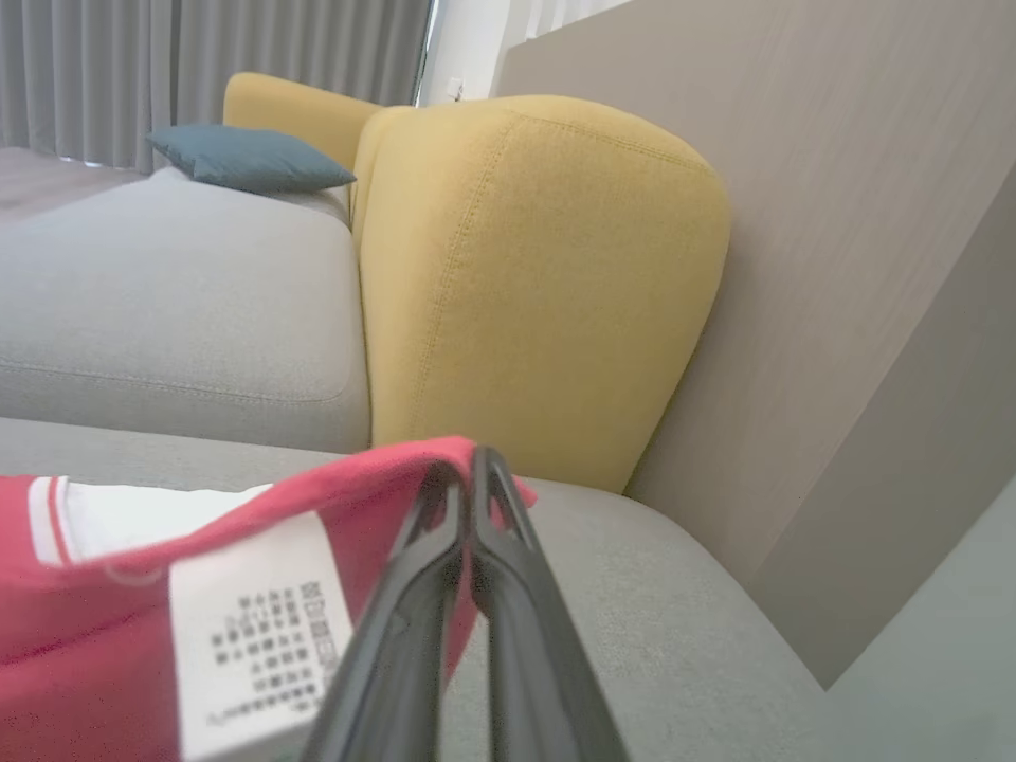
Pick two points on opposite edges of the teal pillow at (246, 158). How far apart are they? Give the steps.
True span ≈ 56.6 cm
Edges: (155, 149), (347, 170)
Apparent span = √((347 − 155)² + (170 − 149)²) = 193 px
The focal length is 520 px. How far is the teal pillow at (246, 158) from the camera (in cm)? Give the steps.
Depth = focal length × true span / apparent span = 520 × 56.6 / 193 = 152.5 cm
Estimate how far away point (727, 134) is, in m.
0.584
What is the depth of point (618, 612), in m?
0.339
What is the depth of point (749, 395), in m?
0.511
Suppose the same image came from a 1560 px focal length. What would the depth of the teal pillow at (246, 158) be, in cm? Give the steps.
Depth = focal length × true span / apparent span = 1560 × 56.6 / 193 = 457.5 cm
